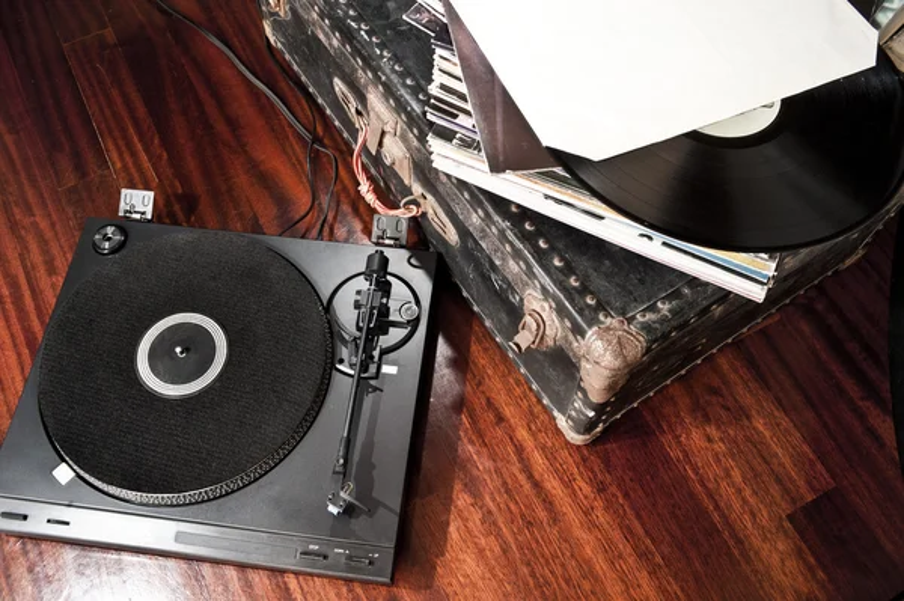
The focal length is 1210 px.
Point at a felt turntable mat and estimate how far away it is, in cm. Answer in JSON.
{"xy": [207, 419], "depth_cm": 116.6}
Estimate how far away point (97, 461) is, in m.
1.156
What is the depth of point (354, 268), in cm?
126.9
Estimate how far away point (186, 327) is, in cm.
119.9
